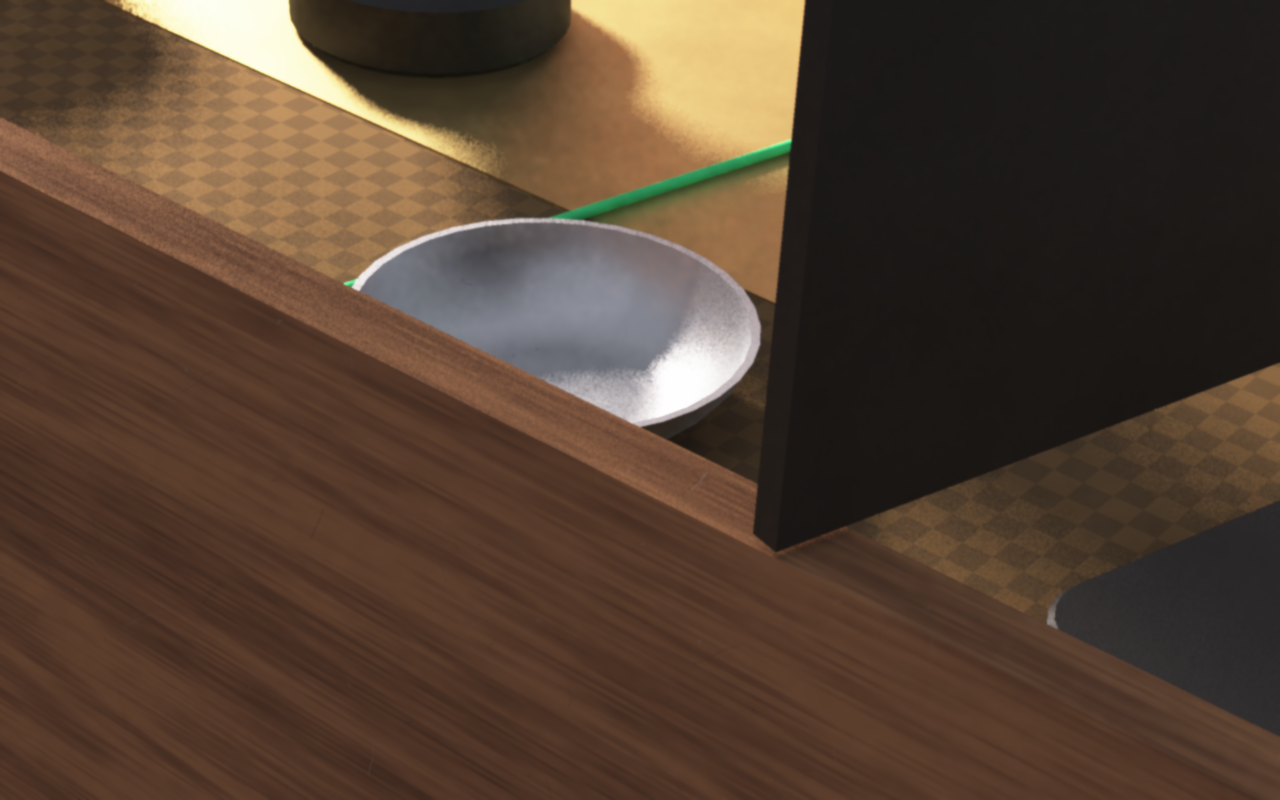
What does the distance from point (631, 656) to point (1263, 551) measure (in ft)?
0.933

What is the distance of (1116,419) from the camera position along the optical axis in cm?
60.0

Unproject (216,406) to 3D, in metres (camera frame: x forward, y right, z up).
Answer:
(0.660, -0.108, -0.002)

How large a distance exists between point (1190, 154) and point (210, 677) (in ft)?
1.007

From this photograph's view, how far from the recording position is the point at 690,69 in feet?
3.583

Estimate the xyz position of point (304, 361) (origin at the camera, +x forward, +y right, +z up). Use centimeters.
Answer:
(62.9, -8.1, 0.9)

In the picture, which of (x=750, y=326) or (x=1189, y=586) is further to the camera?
(x=750, y=326)

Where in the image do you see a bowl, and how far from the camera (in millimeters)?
[583, 311], 903 millimeters

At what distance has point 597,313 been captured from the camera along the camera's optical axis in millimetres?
902

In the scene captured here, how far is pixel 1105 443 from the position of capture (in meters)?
0.868

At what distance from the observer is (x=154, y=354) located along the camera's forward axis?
2.192 feet

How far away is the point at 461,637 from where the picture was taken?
63.4 cm

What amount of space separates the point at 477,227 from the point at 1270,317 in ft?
1.158

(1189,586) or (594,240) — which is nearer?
(1189,586)

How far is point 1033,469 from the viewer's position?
85.3 centimetres

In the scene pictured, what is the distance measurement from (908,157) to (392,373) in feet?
0.498

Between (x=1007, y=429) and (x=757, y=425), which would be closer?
(x=1007, y=429)

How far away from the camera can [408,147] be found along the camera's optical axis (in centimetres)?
102.0
